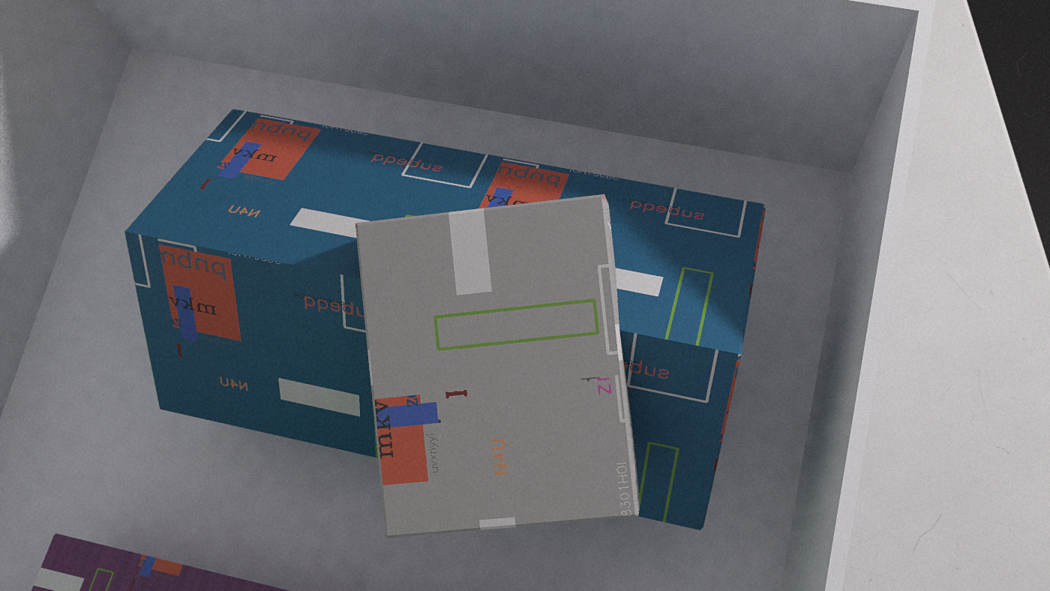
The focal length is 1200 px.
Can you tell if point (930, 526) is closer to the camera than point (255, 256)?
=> no
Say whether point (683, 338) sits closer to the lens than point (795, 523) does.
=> yes
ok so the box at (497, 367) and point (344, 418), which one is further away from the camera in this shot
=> Point (344, 418), I'd say.
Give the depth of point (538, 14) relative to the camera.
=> I'd estimate 38.8 cm.
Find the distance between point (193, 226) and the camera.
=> That's 35.9 cm.
